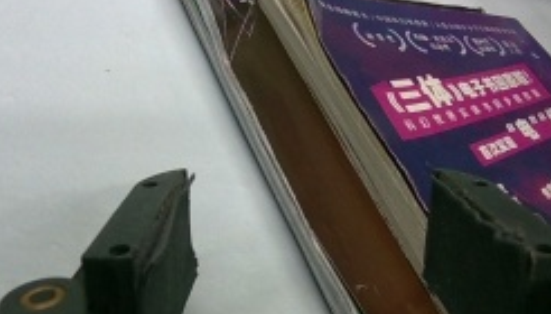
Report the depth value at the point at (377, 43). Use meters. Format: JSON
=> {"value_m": 0.202}
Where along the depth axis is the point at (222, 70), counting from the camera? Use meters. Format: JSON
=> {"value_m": 0.163}
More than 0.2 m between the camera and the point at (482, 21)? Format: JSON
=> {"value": true}
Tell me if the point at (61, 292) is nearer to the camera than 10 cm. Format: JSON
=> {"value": true}
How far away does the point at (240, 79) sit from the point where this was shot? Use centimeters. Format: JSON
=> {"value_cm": 16.0}
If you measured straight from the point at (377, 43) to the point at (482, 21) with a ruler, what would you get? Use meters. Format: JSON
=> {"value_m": 0.105}
